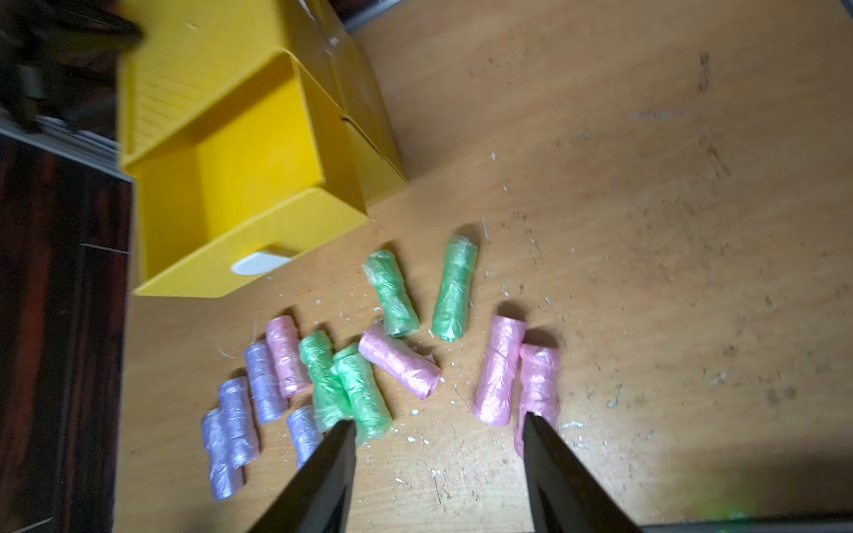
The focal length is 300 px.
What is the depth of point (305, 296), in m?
0.452
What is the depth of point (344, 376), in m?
0.371
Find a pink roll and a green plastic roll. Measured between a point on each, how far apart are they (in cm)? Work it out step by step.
Pink roll: at (493, 400), depth ≈ 30.7 cm
Green plastic roll: at (460, 252), depth ≈ 34.7 cm
Offset across the image ≈ 14.7 cm
Depth offset = 34.7 - 30.7 = 4.0 cm
Total distance = √(offset across the image² + depth offset²) = √(14.7² + 4.0²) = 15.2 cm
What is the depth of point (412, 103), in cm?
45.0
